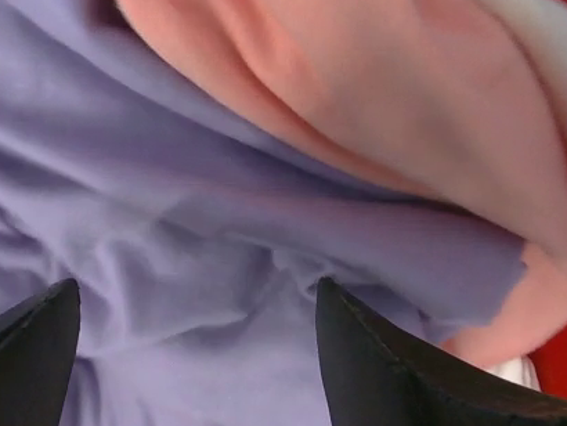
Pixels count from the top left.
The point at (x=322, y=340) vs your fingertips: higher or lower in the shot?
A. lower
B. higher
A.
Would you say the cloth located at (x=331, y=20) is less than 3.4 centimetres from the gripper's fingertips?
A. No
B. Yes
A.
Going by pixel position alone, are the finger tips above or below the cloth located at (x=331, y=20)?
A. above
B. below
B.
